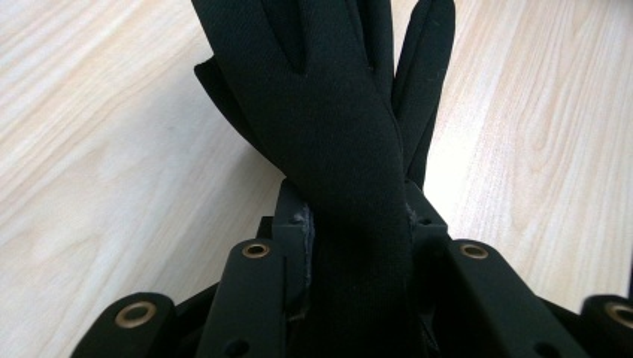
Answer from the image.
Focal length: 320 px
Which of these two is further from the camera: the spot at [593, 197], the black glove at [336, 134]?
The spot at [593, 197].

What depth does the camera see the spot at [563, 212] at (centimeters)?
17.9 centimeters.

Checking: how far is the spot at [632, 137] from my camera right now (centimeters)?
20.5 centimeters.

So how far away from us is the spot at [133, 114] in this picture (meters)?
0.143 meters.

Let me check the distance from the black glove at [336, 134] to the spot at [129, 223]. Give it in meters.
0.099 meters.

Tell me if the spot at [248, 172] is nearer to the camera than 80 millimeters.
Nope.

